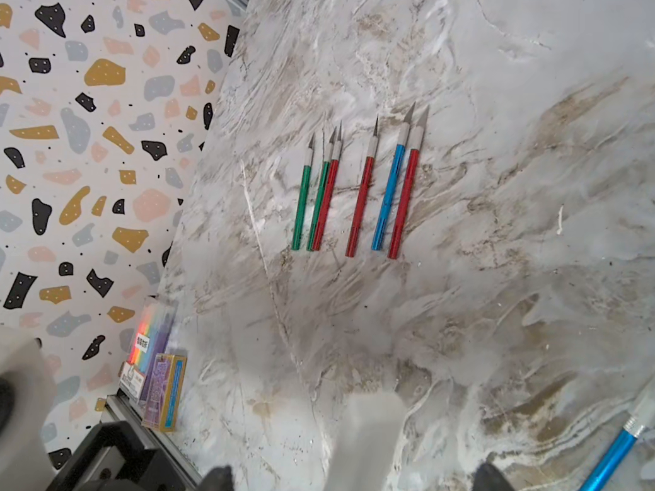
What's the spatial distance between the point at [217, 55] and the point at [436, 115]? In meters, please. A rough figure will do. About 0.59m
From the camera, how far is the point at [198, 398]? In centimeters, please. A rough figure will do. About 54cm
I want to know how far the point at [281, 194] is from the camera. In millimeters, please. About 523mm
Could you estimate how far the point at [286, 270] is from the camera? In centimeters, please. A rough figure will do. About 47cm
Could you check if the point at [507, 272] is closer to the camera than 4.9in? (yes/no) No
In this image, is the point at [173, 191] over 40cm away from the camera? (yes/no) Yes
